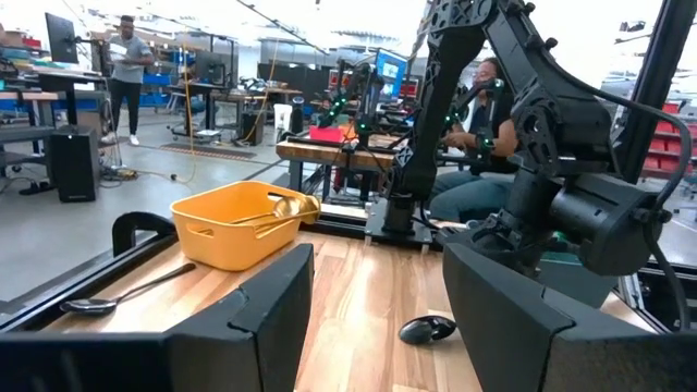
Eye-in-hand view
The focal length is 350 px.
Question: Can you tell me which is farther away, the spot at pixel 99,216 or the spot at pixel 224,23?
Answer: My answer is the spot at pixel 224,23.

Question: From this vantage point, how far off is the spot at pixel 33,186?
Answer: I'd say 300.8 cm.

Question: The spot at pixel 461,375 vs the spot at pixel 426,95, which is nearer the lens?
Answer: The spot at pixel 461,375, by the look of it.

